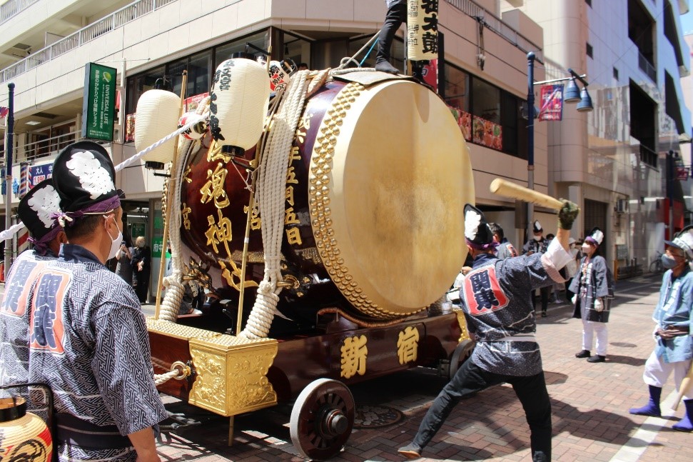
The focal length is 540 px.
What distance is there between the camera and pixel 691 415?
14.6ft

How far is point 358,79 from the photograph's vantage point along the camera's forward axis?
4004 mm

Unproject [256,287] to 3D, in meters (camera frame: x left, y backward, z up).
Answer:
(0.73, -4.32, -0.45)

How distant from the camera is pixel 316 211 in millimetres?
3652

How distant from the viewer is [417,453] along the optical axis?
3633 mm

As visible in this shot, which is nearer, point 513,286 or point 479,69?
point 513,286

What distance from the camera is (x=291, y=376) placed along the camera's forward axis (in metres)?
3.70

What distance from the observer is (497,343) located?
3471 mm

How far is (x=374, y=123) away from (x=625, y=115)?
21.3m

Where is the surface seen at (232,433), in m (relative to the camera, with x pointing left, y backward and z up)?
(0.82, -3.83, -1.45)

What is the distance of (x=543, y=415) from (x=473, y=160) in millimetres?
9886

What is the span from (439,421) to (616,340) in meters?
6.15

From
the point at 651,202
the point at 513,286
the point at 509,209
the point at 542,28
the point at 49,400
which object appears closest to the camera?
the point at 49,400

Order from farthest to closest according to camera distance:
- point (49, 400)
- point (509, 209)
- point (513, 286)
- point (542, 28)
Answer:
1. point (542, 28)
2. point (509, 209)
3. point (513, 286)
4. point (49, 400)

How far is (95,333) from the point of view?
5.69ft

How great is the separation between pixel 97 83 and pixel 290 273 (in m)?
9.96

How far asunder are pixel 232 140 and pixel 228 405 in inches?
68.0

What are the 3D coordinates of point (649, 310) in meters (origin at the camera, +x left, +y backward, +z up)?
(-6.86, -12.15, -1.81)

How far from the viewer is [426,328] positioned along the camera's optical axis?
4816 millimetres

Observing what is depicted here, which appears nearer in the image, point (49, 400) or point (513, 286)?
point (49, 400)

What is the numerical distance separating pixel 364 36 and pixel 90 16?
1140cm

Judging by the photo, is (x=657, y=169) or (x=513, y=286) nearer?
(x=513, y=286)

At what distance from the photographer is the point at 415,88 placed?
4.31 metres
